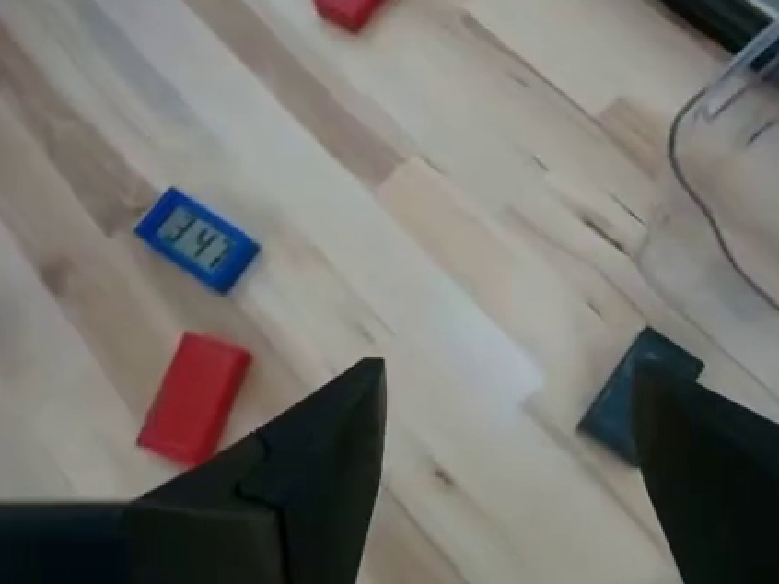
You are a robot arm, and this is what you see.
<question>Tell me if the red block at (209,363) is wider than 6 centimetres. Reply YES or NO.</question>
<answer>NO</answer>
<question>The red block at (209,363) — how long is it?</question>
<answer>It's 6.2 centimetres long.</answer>
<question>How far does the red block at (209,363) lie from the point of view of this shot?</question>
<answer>Its depth is about 30.7 centimetres.</answer>
